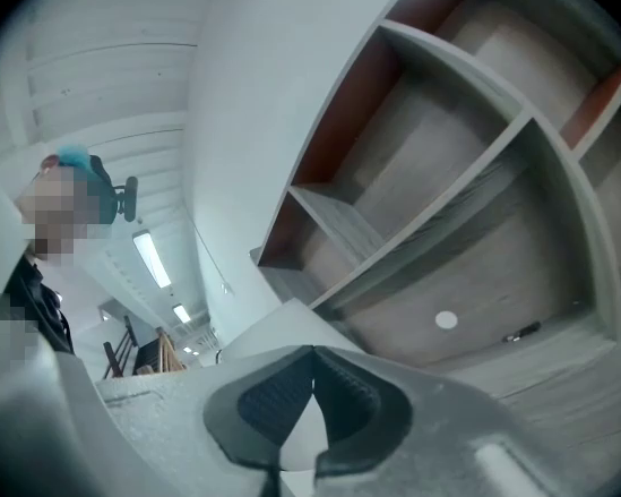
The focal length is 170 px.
Q: What's the distance to the shade located at (x=274, y=324) from the camera position?
A: 194 mm
Q: 510 mm: is point (x=358, y=195) farther than that from the camera?
A: No
Q: is point (x=163, y=246) further away than 1000 mm from cam
A: Yes
Q: What is the distance between the camera and point (x=269, y=152)?
A: 554 mm
Q: how far away is point (x=438, y=182) from the camera in this shot
A: 259 mm
Q: From the shade located at (x=274, y=324), how far is point (x=438, y=182)?
A: 354 mm
Q: Which one is less deep in the scene, point (x=419, y=161) or point (x=370, y=169)?
A: Point (x=419, y=161)
Q: How far away from the viewer does point (x=353, y=130) sit?
A: 304 mm
